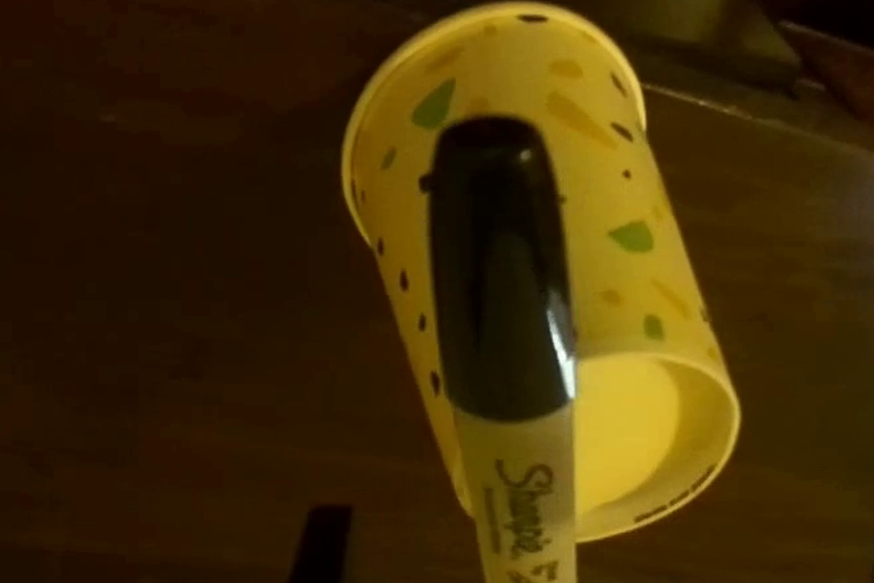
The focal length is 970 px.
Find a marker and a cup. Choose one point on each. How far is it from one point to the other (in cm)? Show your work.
Marker: at (504, 362), depth ≈ 15.2 cm
Cup: at (599, 251), depth ≈ 19.0 cm
Offset across the image ≈ 3.2 cm
Depth offset = 19.0 - 15.2 = 3.8 cm
Straight-line distance = sqrt(offset across the image^2 + depth offset^2) = sqrt(3.2^2 + 3.8^2) = 5.0 cm
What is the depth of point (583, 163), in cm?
20.6
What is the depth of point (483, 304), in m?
0.144
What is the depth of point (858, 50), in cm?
39.8
